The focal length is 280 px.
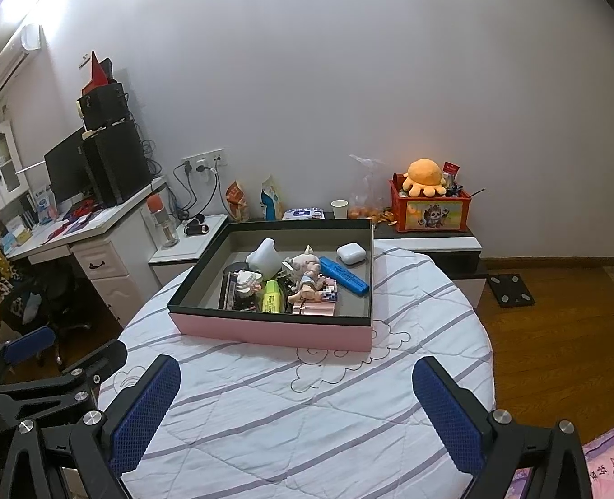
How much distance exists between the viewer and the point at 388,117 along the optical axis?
3.591ft

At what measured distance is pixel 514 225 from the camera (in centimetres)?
126.4

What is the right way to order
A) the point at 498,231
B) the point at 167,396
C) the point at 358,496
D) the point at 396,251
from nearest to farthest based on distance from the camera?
the point at 167,396
the point at 358,496
the point at 396,251
the point at 498,231

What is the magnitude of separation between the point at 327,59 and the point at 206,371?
1.200 meters

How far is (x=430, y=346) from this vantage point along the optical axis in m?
0.308

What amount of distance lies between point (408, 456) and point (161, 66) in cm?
158.7

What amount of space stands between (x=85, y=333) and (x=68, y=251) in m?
0.811

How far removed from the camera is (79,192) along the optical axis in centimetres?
123.3

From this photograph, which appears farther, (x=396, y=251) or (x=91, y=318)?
(x=91, y=318)

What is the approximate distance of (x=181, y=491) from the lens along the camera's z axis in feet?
0.597

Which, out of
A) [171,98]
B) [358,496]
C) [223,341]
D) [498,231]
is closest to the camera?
[358,496]

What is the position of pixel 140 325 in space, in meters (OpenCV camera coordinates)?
(-0.287, 0.125, 0.405)

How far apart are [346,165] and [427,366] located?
1.228 m

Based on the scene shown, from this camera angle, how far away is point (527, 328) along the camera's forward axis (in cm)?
103.1

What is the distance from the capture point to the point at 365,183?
1.167 m

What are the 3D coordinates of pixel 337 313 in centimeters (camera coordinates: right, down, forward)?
(4.3, 8.9, 38.0)

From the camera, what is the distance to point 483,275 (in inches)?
40.28

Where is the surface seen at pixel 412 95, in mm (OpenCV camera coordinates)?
(461, -685, 1024)

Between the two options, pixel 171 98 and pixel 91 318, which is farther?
pixel 91 318

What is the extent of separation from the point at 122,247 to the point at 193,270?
82.9 centimetres

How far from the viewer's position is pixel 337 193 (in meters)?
1.317

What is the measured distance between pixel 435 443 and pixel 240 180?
1.325 m

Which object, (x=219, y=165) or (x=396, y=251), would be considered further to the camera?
(x=219, y=165)
